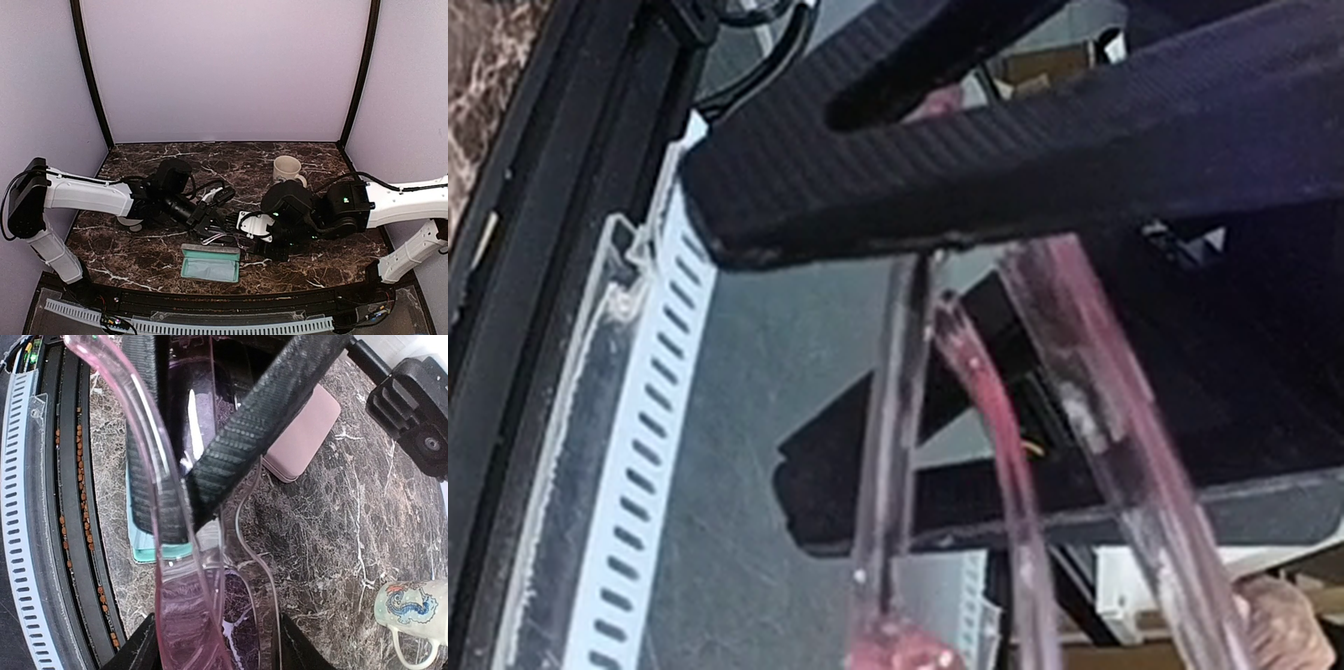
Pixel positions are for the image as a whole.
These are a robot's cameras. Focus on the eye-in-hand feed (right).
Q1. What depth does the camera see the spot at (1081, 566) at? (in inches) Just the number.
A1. 35.8

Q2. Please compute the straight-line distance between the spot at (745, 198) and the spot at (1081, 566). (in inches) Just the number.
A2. 33.8

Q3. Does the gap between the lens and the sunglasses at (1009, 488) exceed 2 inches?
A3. Yes.

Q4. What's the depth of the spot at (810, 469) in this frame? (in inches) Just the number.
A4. 5.3

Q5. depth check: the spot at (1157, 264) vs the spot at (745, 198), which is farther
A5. spot at (1157, 264)

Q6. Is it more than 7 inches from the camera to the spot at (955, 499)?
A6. No.

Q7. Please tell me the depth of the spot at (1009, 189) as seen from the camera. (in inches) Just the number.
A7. 3.7

